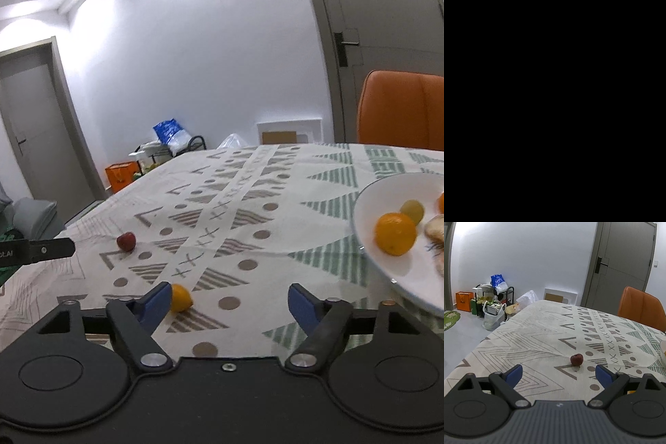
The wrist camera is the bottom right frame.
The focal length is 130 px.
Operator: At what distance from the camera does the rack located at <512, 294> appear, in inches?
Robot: 69 inches
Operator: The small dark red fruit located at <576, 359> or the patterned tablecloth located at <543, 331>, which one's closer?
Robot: The small dark red fruit
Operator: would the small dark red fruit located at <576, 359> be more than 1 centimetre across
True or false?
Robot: True
